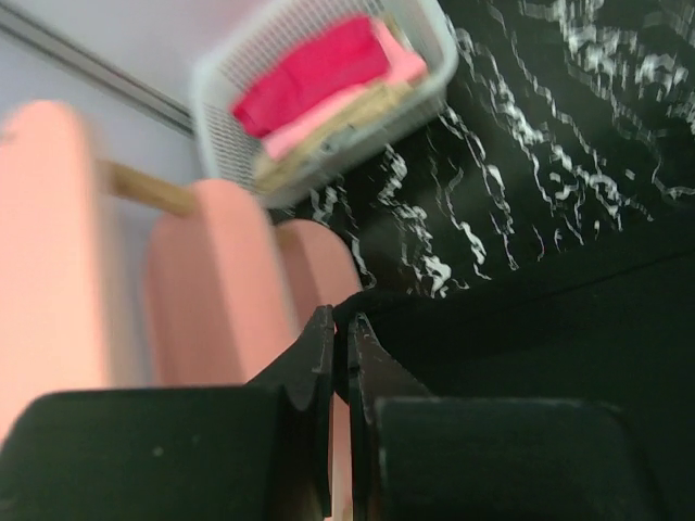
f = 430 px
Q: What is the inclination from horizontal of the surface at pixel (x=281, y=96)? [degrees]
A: 14
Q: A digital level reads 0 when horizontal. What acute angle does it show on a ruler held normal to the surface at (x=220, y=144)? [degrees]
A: 20
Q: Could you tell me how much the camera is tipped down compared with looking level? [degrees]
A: 59
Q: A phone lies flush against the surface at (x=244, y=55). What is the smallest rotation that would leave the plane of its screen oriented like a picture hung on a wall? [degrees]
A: 13
